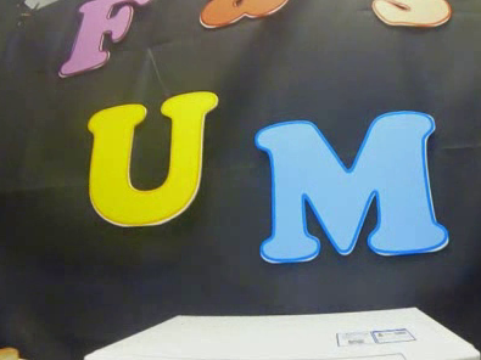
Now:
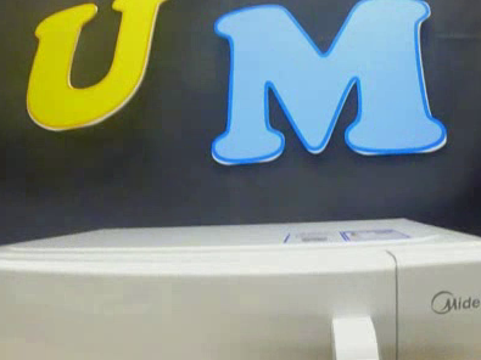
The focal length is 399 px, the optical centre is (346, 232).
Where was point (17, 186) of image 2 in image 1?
[87, 268]
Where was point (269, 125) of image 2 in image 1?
[307, 232]
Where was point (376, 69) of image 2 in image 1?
[392, 183]
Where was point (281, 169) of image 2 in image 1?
[318, 267]
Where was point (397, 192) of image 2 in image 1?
[410, 284]
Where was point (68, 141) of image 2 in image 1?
[135, 234]
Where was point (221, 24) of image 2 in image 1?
[260, 138]
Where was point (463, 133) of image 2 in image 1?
[462, 230]
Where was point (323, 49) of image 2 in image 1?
[347, 164]
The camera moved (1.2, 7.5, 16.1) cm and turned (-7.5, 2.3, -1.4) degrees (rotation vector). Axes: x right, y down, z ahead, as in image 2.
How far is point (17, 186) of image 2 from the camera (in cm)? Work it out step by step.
In image 1: (87, 268)
Lens distortion: too large to triangulate
Depth by eye ≈ 51.7 cm
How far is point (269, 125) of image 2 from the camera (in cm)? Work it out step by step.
In image 1: (307, 232)
Lens distortion: too large to triangulate
Depth by eye ≈ 53.4 cm
